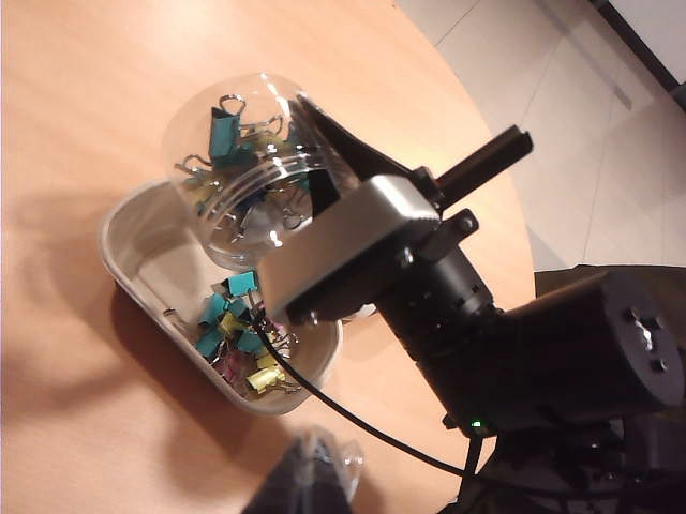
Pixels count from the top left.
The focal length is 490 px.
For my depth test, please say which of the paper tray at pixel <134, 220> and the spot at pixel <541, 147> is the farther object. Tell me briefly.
The more distant is the spot at pixel <541, 147>.

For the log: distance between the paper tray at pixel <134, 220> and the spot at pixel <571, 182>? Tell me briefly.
Around 2.60 m.

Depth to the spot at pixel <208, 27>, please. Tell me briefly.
Roughly 0.51 m.

